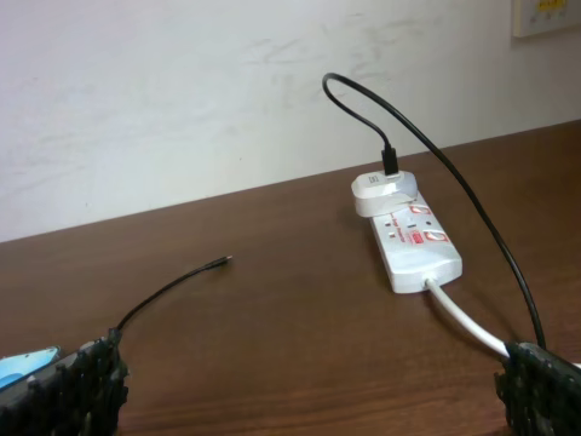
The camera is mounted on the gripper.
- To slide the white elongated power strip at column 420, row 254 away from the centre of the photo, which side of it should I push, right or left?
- left
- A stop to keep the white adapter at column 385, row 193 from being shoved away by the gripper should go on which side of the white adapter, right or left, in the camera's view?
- right
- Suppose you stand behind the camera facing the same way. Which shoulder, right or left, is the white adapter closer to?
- right
